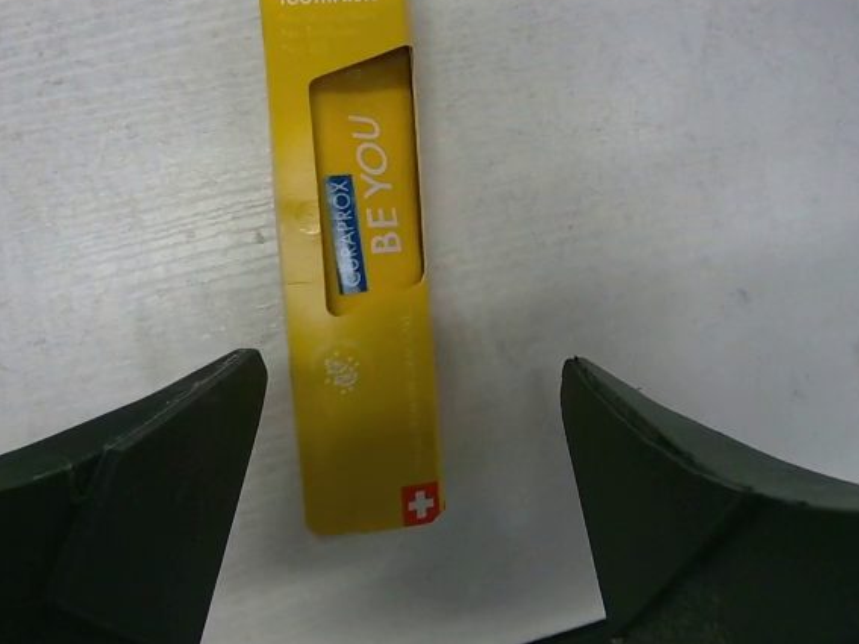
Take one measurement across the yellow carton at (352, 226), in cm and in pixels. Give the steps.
Physical size: about 4.0 cm
Opposite edges: (279, 232), (420, 222)
Size in the image = sqrt((420 - 279)^2 + (232 - 222)^2) = 141 px
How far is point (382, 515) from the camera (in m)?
0.152
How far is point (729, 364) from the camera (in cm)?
19.9
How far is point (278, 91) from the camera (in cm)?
15.1
